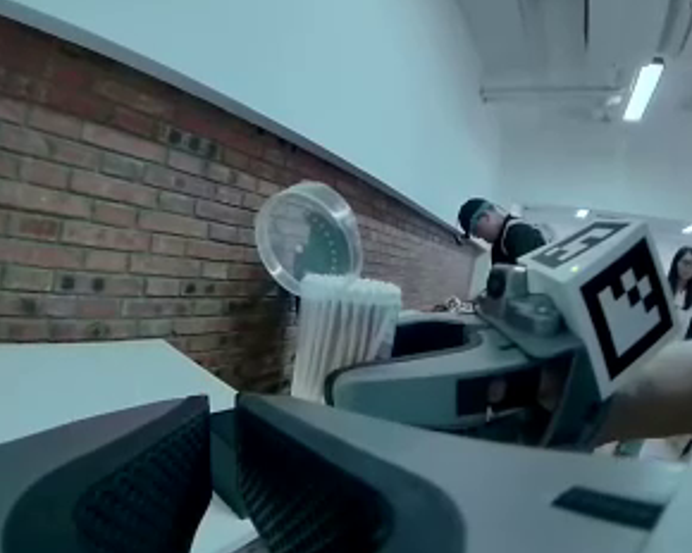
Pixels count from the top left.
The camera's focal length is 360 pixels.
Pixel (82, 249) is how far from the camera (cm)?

65.8 cm

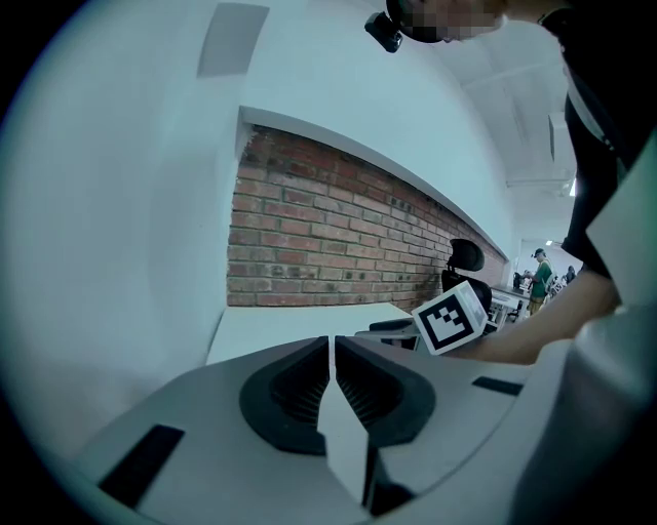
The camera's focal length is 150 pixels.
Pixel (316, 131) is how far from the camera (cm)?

44.2 cm

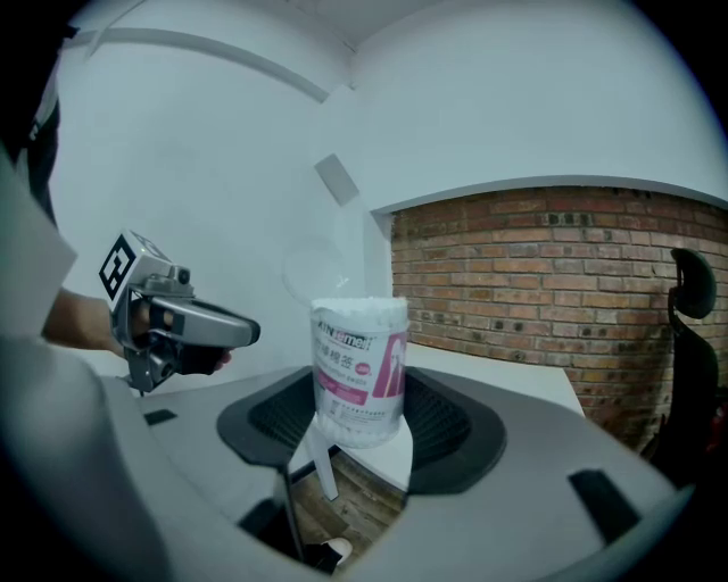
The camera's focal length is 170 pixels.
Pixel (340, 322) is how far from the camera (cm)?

6.8 cm

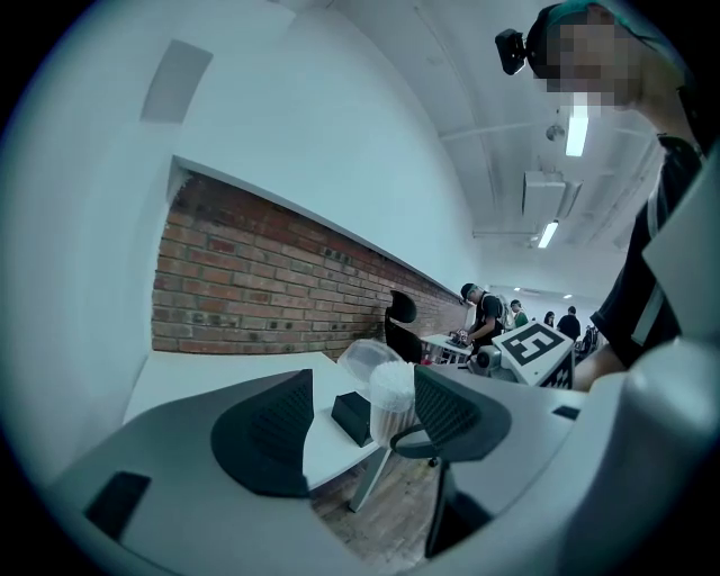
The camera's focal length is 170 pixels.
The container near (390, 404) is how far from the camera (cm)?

12.4 cm

